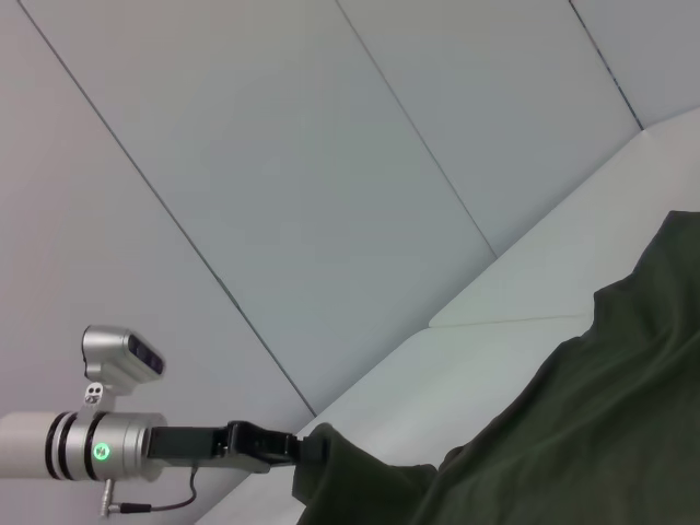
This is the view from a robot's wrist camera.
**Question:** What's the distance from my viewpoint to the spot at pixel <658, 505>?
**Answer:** 37.9 centimetres

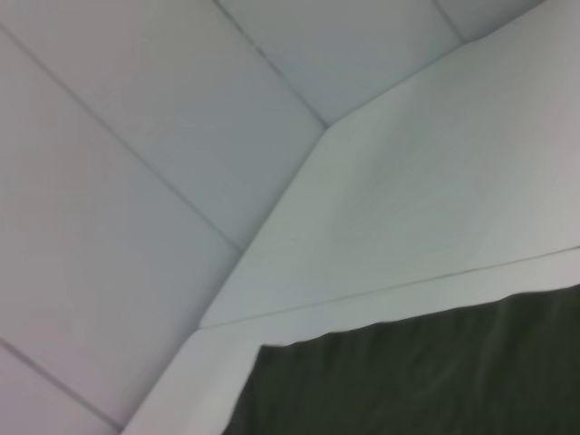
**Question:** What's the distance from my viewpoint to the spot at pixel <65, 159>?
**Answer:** 96.7 centimetres

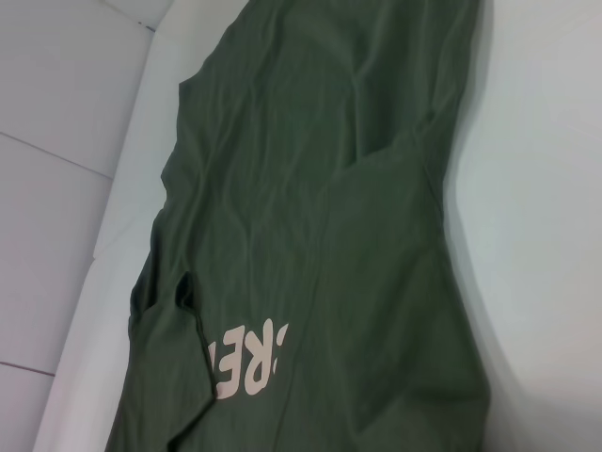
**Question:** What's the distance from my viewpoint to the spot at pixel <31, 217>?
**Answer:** 103.5 centimetres

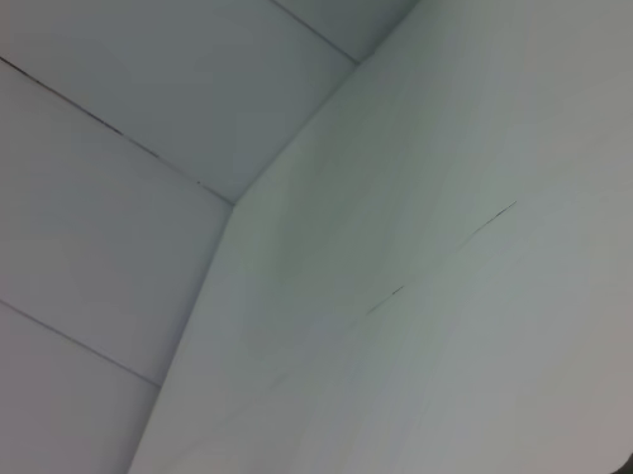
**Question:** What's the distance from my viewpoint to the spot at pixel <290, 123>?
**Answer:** 128.4 centimetres

